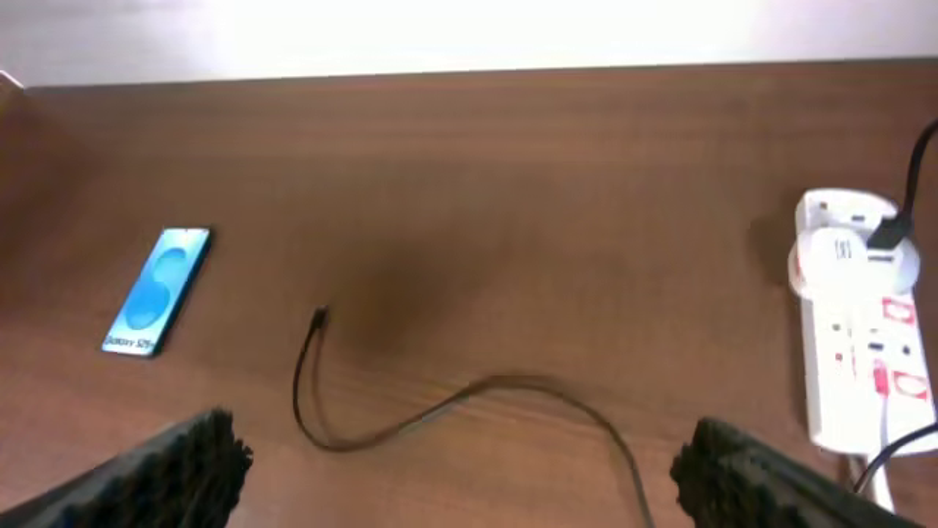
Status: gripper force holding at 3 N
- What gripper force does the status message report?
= 3 N
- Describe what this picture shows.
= Two dark gripper fingers reach over a brown wooden table holding a phone, a loose black cable and a white power strip with things plugged in.
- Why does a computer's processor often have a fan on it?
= The fan carries heat away so the processor doesn't overheat.
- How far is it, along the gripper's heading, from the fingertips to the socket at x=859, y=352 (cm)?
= 20.5
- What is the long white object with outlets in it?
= A power strip
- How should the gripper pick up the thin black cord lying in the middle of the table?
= Gently, by its connector end
